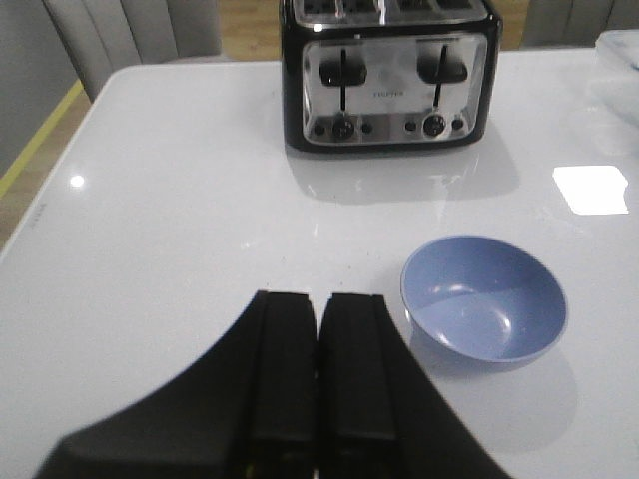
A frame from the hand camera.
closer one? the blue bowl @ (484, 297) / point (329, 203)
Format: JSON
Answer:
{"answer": "blue bowl @ (484, 297)"}
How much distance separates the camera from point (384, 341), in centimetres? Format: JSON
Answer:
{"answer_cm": 9.6}
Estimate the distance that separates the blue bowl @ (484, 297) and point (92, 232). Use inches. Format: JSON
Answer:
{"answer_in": 17.1}
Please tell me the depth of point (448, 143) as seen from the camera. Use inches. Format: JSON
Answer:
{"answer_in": 25.0}
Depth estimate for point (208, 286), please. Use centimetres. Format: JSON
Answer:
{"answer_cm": 49.8}
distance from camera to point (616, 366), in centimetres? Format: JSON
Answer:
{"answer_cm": 42.1}
